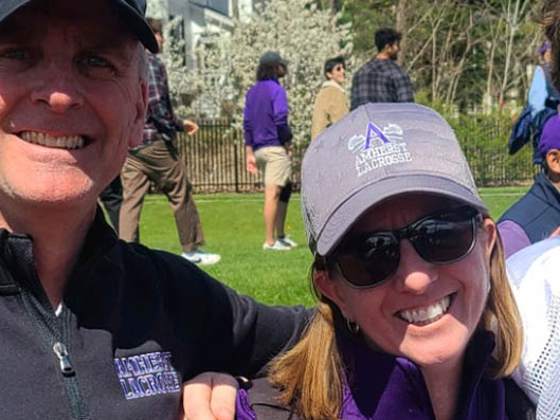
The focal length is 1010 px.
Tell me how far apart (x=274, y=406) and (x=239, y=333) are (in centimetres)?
43

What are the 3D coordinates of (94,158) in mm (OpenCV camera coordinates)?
(-394, -110, 2219)

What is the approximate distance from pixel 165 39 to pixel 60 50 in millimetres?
31000

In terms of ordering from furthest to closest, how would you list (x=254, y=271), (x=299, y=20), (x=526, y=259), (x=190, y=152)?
(x=299, y=20) > (x=190, y=152) > (x=254, y=271) > (x=526, y=259)

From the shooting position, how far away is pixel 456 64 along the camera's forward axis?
42112 millimetres

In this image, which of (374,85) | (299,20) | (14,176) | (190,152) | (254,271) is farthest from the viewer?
(299,20)

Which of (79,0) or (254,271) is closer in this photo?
(79,0)

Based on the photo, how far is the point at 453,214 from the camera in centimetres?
232

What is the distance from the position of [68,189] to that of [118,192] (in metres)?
7.60

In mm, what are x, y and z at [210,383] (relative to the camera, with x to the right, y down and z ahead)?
(-159, 399, 2334)

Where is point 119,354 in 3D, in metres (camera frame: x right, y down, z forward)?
(-0.34, 0.31, 2.18)

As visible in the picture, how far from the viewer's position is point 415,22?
39009 mm

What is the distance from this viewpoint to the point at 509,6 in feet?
130

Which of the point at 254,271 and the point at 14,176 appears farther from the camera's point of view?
the point at 254,271

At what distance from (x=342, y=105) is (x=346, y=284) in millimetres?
11549

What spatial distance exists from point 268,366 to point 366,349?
0.29 m

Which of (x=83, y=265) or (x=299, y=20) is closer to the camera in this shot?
(x=83, y=265)

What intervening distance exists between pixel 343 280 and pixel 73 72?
76 centimetres

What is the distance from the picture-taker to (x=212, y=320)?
2.63m

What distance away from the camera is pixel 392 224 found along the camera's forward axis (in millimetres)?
2328

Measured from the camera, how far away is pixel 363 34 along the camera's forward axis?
41.1 m

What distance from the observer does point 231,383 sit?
2349mm

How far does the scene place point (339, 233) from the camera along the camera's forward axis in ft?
7.44
